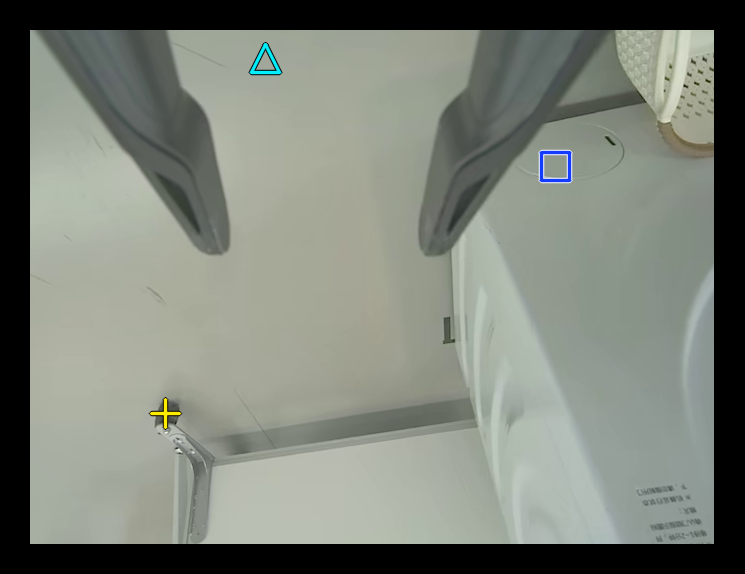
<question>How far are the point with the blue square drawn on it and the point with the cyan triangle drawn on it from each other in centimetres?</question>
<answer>30.9</answer>
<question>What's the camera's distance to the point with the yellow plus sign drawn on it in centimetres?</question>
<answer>95.8</answer>
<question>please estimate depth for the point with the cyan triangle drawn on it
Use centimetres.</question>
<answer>47.9</answer>
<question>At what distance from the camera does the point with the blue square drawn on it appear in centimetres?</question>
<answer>48.8</answer>
